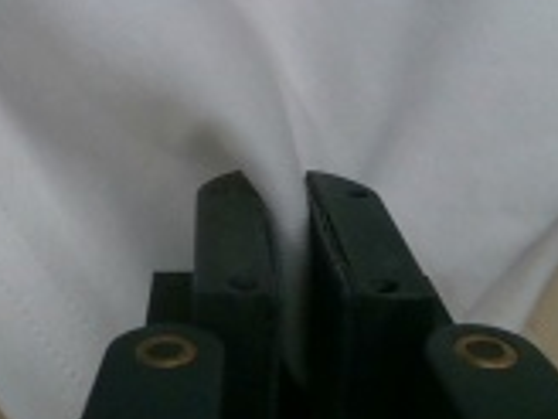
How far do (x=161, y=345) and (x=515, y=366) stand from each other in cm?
3.4

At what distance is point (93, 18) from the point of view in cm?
10.5

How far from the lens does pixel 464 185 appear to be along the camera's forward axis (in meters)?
0.122

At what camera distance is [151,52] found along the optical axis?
10.7 centimetres

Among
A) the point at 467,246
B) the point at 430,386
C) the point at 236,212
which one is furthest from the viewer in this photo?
the point at 467,246

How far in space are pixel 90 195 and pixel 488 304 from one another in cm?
6.1

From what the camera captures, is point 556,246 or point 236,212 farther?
point 556,246

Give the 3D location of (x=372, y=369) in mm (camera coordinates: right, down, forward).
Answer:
(10, 17, 79)

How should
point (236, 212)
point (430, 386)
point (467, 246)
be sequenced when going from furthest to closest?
point (467, 246) → point (236, 212) → point (430, 386)

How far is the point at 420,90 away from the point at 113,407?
0.272 ft

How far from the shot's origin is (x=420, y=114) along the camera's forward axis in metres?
0.126

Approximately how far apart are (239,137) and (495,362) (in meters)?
0.050

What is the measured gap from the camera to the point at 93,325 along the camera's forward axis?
0.094 metres

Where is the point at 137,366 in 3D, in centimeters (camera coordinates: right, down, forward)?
(-1.3, 1.5, 6.9)

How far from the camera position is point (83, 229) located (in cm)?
9.7

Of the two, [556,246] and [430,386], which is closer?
[430,386]

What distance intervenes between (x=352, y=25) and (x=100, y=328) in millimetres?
68

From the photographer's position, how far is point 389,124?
0.123 m

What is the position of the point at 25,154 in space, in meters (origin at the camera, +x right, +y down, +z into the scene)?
(-0.035, -0.007, 0.099)

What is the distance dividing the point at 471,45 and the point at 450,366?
0.079 m

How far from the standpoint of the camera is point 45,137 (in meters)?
0.101

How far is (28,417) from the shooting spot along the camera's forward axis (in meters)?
0.096

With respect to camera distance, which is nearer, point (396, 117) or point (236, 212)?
point (236, 212)
